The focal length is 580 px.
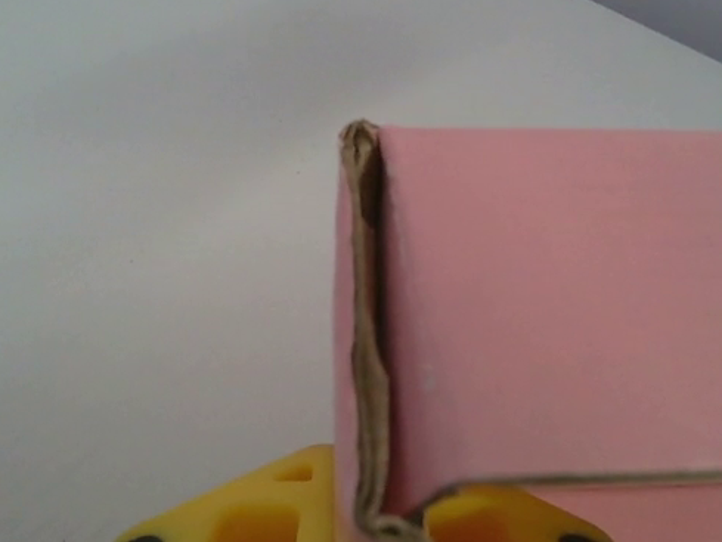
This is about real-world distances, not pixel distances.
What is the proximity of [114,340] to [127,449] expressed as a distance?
1.45 inches

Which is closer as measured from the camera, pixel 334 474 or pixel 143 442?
pixel 334 474

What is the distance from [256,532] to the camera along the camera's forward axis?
7.2 cm

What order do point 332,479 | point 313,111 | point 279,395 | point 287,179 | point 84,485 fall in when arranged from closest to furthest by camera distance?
point 332,479 < point 84,485 < point 279,395 < point 287,179 < point 313,111

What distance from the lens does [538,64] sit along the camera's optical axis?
0.41 m

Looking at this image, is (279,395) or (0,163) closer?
(279,395)

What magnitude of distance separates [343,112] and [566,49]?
236mm

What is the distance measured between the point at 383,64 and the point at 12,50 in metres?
0.20

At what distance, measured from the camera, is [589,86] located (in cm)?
40.5

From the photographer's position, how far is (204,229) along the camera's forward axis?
221mm

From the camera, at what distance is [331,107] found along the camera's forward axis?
30.0cm

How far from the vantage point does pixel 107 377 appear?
0.17 m

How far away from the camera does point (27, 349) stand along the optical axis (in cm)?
17.0

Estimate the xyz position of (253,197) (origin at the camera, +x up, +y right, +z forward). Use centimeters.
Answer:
(3.1, -4.5, 24.0)

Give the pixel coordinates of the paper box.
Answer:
(603, 303)

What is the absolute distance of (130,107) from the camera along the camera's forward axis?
258 millimetres

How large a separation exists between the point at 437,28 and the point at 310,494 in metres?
0.39

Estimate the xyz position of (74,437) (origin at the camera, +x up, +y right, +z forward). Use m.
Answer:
(-0.045, -0.078, 0.158)
